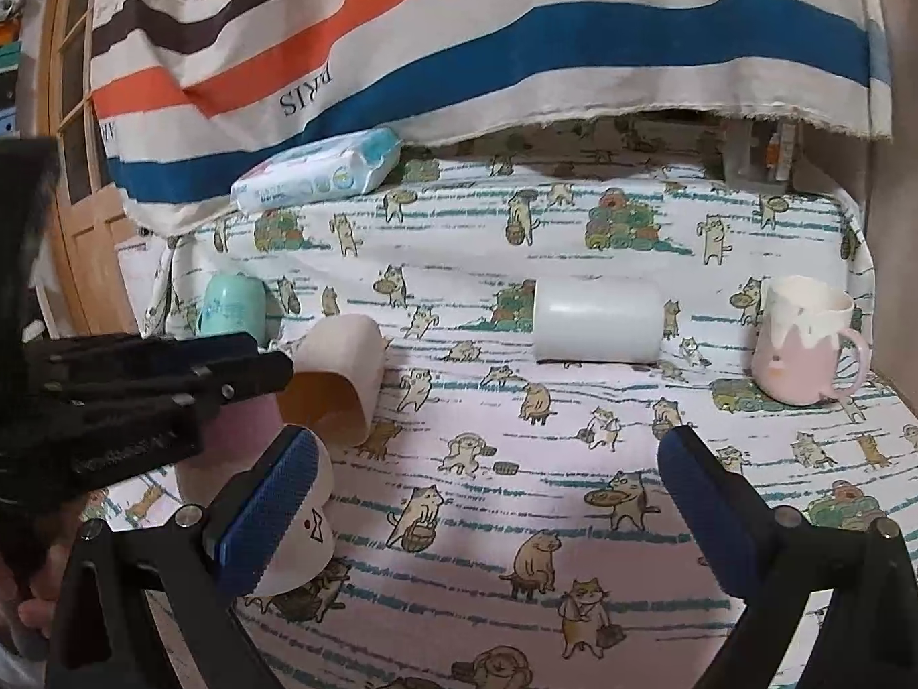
Would you say the teal cup @ x=234, y=300 or the cat-print cloth @ x=516, y=572 is farther from the camera? Answer in a sentence.
Answer: Checking the teal cup @ x=234, y=300 against the cat-print cloth @ x=516, y=572, the farther from the camera turns out to be the teal cup.
Would you say the white cup @ x=583, y=321 is wider than 1.7 in?
Answer: Yes.
If you measured the white cup @ x=583, y=321 with a tape, what would you get along its longest side? No need to be exact. Answer in a sentence.
Answer: At its longest, the white cup @ x=583, y=321 measures roughly 4 in.
The pink-and-cream mug @ x=807, y=315 or the wipes pack @ x=349, y=164: which one is nearer the camera? Answer in a sentence.
Answer: When the pink-and-cream mug @ x=807, y=315 and the wipes pack @ x=349, y=164 are compared by distance to the camera, the closer is the pink-and-cream mug.
I want to know how far the wipes pack @ x=349, y=164 is from the cat-print cloth @ x=516, y=572. No need to be exact. Answer in a sentence.
Answer: The distance from the wipes pack @ x=349, y=164 to the cat-print cloth @ x=516, y=572 is 16 in.
